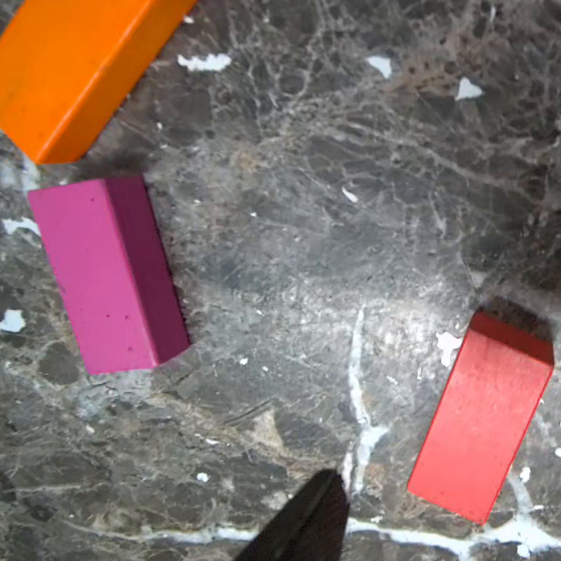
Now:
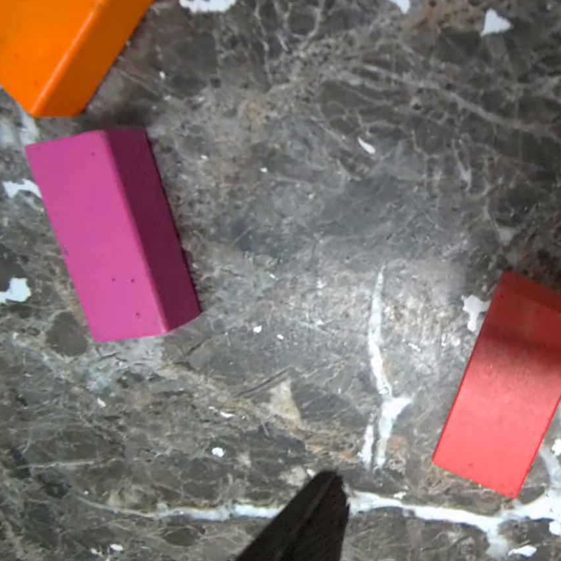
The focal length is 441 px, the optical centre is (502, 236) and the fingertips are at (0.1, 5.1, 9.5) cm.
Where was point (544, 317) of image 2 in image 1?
[512, 354]
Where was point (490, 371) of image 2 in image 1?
[461, 403]
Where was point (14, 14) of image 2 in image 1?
[23, 70]
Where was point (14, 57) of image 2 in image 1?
[21, 110]
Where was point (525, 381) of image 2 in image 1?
[494, 413]
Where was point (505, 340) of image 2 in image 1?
[476, 375]
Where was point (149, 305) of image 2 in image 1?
[141, 340]
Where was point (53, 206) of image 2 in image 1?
[51, 246]
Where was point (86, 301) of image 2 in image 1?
[80, 334]
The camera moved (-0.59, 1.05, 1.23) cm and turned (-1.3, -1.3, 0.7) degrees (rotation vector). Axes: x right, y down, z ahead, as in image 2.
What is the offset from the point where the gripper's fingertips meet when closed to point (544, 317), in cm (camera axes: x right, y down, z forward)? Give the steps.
In image 1: (512, 354)
Lens distortion: small, but non-square pixels can throw off triangulation
Depth ≈ 12.5 cm
Right of the camera ≈ 1.2 cm
Down from the camera ≈ 2.1 cm
From the fingertips = (right, down, depth) - fingertips = (1.2, 2.1, 12.5) - (0.1, 5.1, 9.5) = (1.1, -3.0, 3.0) cm
Between the fingers? no
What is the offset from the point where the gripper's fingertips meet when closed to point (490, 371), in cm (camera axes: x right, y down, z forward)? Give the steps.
In image 1: (461, 403)
Lens distortion: small, but non-square pixels can throw off triangulation
Depth ≈ 13.0 cm
Right of the camera ≈ -0.3 cm
Down from the camera ≈ 3.7 cm
From the fingertips = (right, down, depth) - fingertips = (-0.3, 3.7, 13.0) - (0.1, 5.1, 9.5) = (-0.4, -1.4, 3.5) cm
Between the fingers? no
